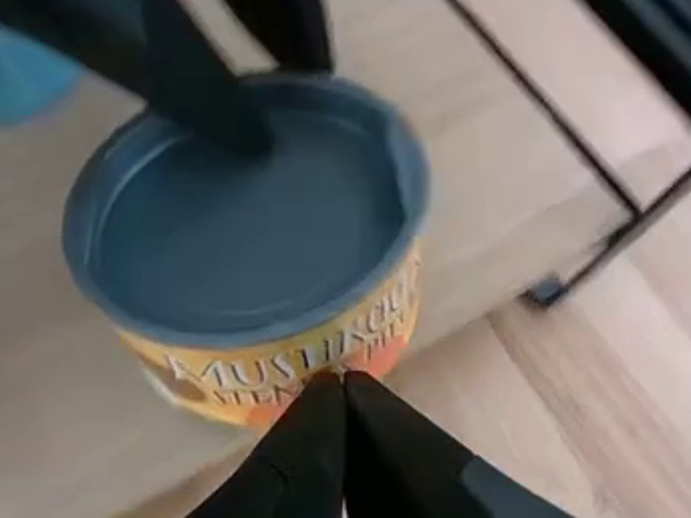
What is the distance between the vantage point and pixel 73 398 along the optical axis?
13.8 cm

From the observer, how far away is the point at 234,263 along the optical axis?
0.379 feet

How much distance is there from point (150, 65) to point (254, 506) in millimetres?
71

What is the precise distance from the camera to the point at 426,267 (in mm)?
152

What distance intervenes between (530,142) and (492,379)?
0.218 feet

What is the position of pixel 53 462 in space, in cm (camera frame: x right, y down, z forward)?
(-6.3, 4.4, 13.2)

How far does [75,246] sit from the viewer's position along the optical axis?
0.367ft

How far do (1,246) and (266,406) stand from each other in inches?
3.36

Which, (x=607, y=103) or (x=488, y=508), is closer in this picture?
(x=488, y=508)

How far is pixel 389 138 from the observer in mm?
123

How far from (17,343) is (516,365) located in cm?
13.3

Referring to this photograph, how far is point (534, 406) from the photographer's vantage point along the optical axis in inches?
7.29

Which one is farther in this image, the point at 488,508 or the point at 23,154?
the point at 23,154

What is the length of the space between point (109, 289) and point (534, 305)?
0.424 ft

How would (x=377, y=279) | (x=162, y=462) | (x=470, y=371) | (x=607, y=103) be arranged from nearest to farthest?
(x=377, y=279) → (x=162, y=462) → (x=470, y=371) → (x=607, y=103)

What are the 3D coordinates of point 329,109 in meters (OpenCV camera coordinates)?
(-0.004, -0.029, 0.130)

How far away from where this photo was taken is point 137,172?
0.410ft

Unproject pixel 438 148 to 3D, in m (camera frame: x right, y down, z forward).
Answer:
(0.022, -0.027, 0.165)

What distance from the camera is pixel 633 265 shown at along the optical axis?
20.4cm

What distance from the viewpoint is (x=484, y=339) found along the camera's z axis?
0.19 meters

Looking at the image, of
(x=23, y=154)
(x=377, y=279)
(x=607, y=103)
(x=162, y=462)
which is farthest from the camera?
(x=607, y=103)

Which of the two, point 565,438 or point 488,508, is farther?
point 565,438

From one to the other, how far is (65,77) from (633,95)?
17.9 centimetres
